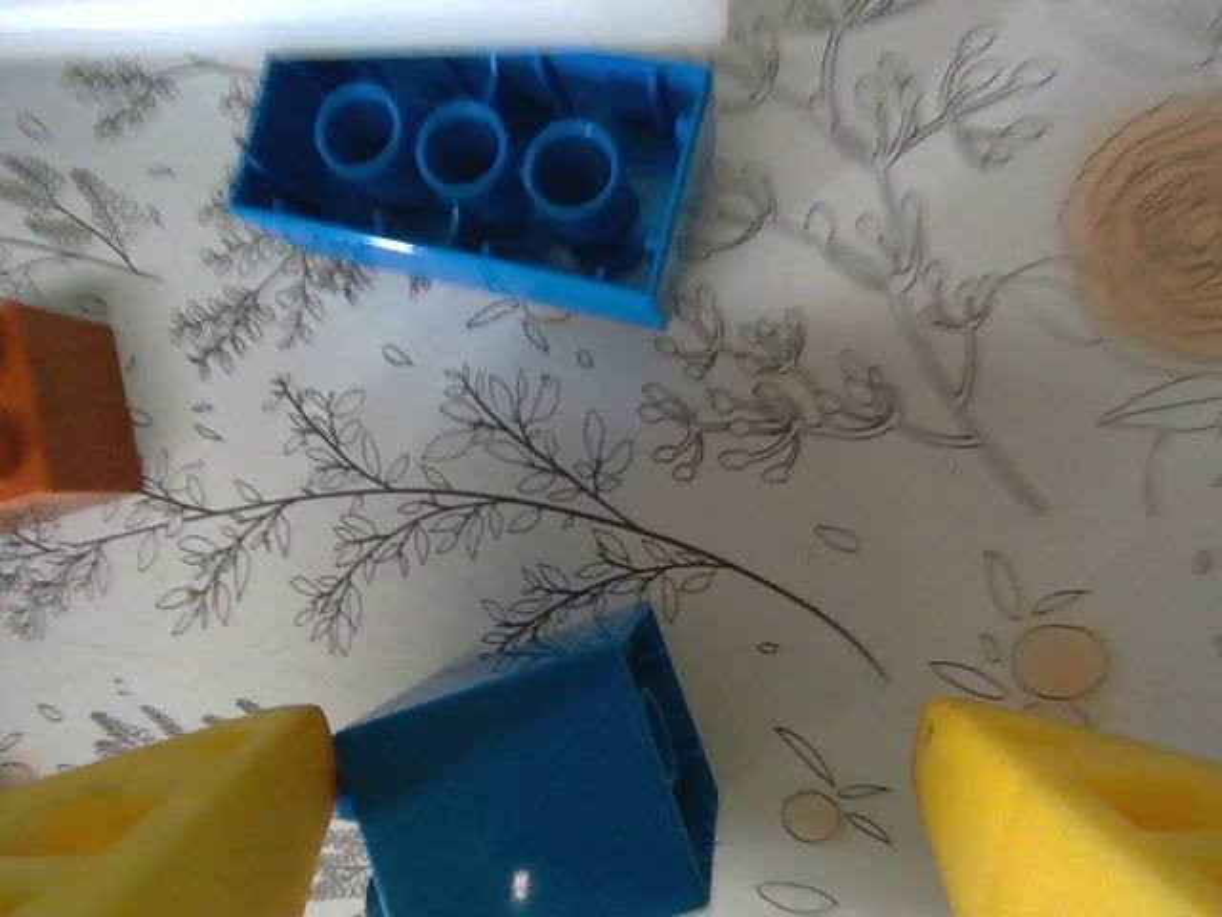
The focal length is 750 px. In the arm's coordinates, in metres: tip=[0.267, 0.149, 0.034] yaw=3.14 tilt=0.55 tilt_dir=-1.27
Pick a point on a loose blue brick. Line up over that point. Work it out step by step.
Loose blue brick: pixel (526, 791)
Going straight down, the gripper lands at: (626, 742)
Error right in the picture ≈ -0.011 m
Error up in the picture ≈ -0.004 m
Picture right, in the arm's axes = (cos(yaw), sin(yaw)) = (cos(3.14), sin(3.14)) = (-1.000, 0.002)
Picture up, in the arm's axes = (-sin(yaw), cos(yaw)) = (-0.002, -1.000)
Move = error right × picture right + error up × picture up = -0.011 × (-1.000, 0.002) + (-0.004) × (-0.002, -1.000) = (0.011, 0.004) m
Goal = tip + move = (0.267, 0.149) + (0.011, 0.004) = (0.278, 0.153) m
Distance to move = √(0.011² + 0.004²) = 0.012 m
Lined up already (within 0.02 m)? 0.012 < 0.02, so yes
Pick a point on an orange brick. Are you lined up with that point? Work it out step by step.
Orange brick: pixel (58, 402)
Going straight down, the gripper lands at: (626, 742)
Error right in the picture ≈ -0.093 m
Error up in the picture ≈ 0.048 m
Picture right, in the arm's axes = (cos(yaw), sin(yaw)) = (cos(3.14), sin(3.14)) = (-1.000, 0.002)
Picture up, in the arm's axes = (-sin(yaw), cos(yaw)) = (-0.002, -1.000)
Move = error right × picture right + error up × picture up = -0.093 × (-1.000, 0.002) + 0.048 × (-0.002, -1.000) = (0.093, -0.048) m
Goal = tip + move = (0.267, 0.149) + (0.093, -0.048) = (0.360, 0.101) m
Distance to move = √(0.093² + (-0.048)²) = 0.105 m
Lined up (within 0.02 m)? 0.105 ≥ 0.02, so no
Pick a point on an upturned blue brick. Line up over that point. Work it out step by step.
Upturned blue brick: pixel (480, 161)
Going straight down, the gripper lands at: (626, 742)
Error right in the picture ≈ -0.021 m
Error up in the picture ≈ 0.080 m
Picture right, in the arm's axes = (cos(yaw), sin(yaw)) = (cos(3.14), sin(3.14)) = (-1.000, 0.002)
Picture up, in the arm's axes = (-sin(yaw), cos(yaw)) = (-0.002, -1.000)
Move = error right × picture right + error up × picture up = -0.021 × (-1.000, 0.002) + 0.080 × (-0.002, -1.000) = (0.021, -0.080) m
Goal = tip + move = (0.267, 0.149) + (0.021, -0.080) = (0.288, 0.069) m
Distance to move = √(0.021² + (-0.080)²) = 0.083 m
Lined up already (within 0.02 m)? 0.083 ≥ 0.02, so no
